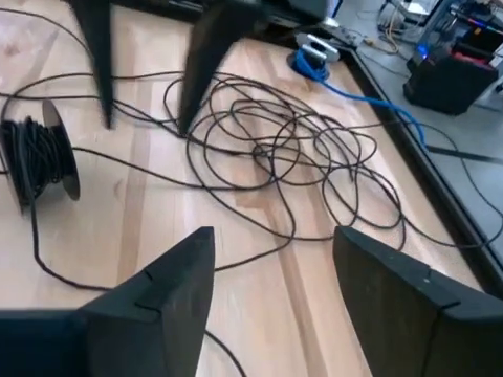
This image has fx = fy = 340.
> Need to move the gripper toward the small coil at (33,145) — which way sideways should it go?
left
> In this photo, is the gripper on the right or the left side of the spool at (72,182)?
right
